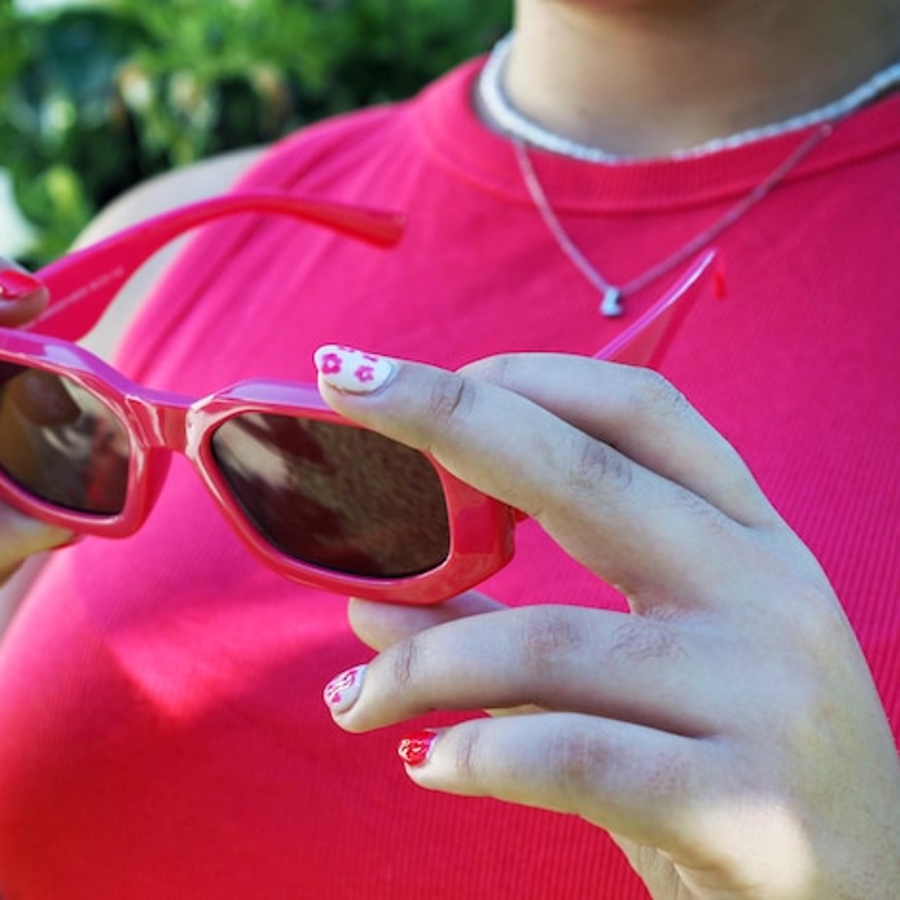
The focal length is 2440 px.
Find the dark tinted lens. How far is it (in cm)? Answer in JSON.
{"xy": [336, 495], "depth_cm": 52.4}
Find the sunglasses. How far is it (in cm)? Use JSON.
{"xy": [226, 435], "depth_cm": 53.0}
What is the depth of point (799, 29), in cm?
64.3
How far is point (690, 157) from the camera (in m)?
0.641
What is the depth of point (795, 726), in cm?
45.2
